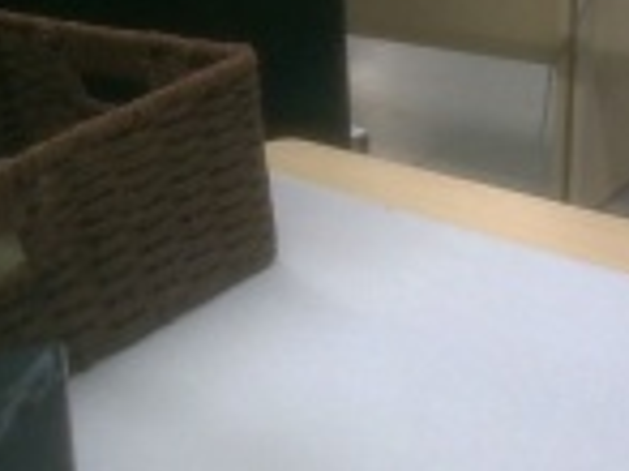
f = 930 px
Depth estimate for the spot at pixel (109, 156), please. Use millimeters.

approximately 440mm

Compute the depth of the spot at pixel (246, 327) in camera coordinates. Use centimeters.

approximately 48.3cm

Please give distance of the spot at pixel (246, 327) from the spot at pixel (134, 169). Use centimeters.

approximately 9.8cm

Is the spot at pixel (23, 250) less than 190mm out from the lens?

nope

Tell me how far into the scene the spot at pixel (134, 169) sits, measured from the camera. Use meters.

approximately 0.453m

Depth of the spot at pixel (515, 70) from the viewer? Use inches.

approximately 115.3in

